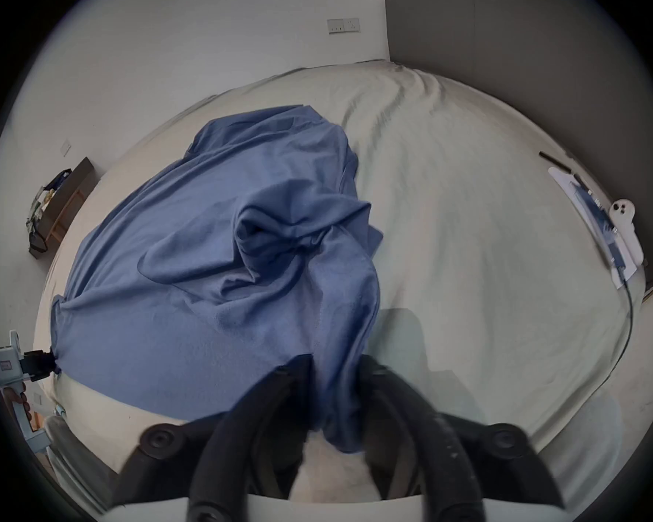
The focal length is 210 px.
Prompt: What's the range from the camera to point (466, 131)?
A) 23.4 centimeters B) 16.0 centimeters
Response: A

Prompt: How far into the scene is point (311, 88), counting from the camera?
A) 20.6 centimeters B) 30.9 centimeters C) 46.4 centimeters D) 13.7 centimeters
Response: C

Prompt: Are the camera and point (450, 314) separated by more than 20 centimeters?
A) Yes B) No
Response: B

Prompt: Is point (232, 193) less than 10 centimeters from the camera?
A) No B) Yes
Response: A

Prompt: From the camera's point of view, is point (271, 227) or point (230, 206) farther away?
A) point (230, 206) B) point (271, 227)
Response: A

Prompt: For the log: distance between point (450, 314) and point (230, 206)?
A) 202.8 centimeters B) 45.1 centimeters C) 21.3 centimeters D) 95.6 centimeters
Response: C

